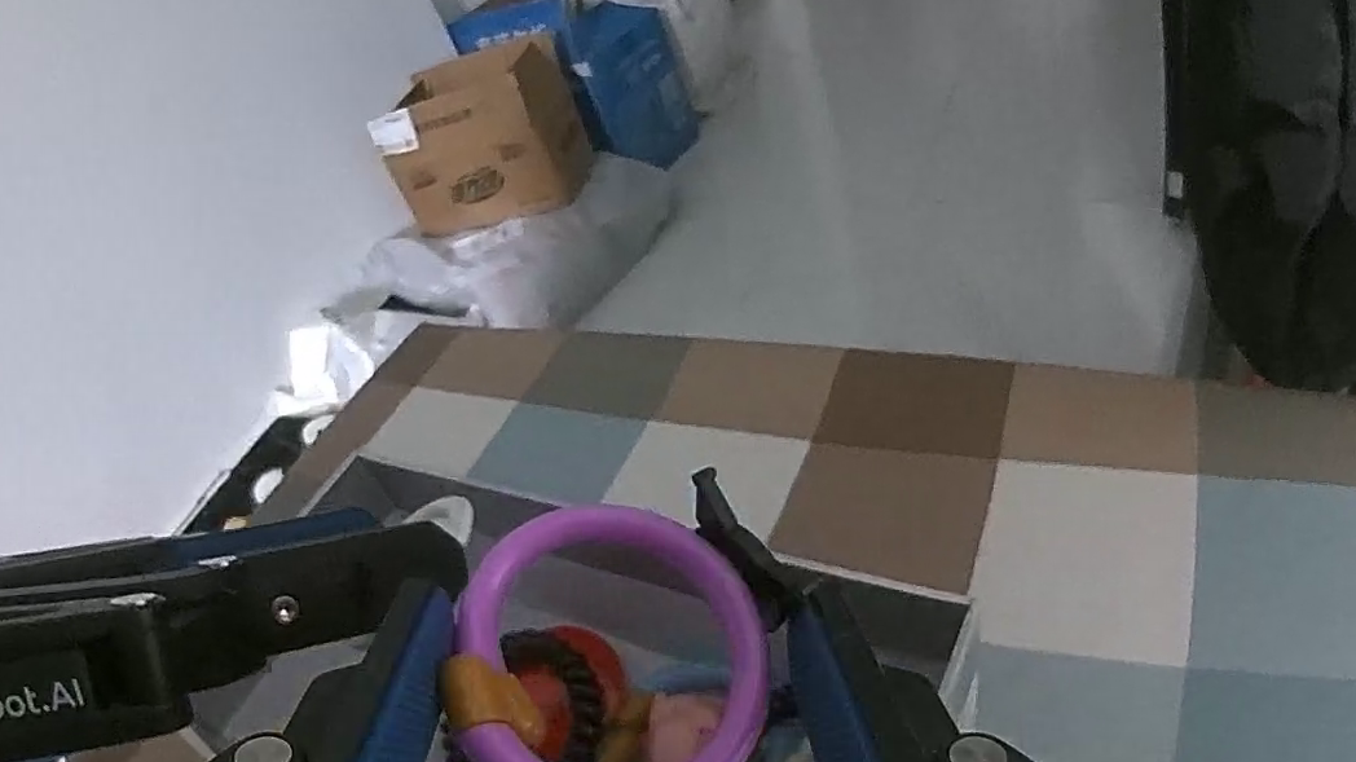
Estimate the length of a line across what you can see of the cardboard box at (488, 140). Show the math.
Real size: about 28.9 cm
Edge pixels: (394, 176), (575, 107)
Size in pixels = sqrt((575 - 394)^2 + (176 - 107)^2) = 194 px
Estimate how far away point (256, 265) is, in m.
1.053
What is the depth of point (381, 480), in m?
0.234
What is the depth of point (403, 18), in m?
1.184
